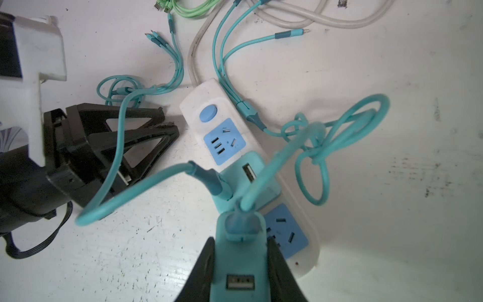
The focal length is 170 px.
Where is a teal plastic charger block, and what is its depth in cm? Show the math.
Location: (240, 283)
Edge pixels: (214, 256), (267, 256)
Span in the image = 267 - 214 = 53 px
Actual span ≈ 2.2 cm
Depth = focal length × actual span / span in the image = 170 × 2.2 / 53 = 7.1 cm
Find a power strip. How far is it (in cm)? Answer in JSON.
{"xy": [208, 110], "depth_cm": 17.4}
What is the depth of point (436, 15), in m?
0.166
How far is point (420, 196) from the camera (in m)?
0.140
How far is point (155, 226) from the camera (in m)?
0.196
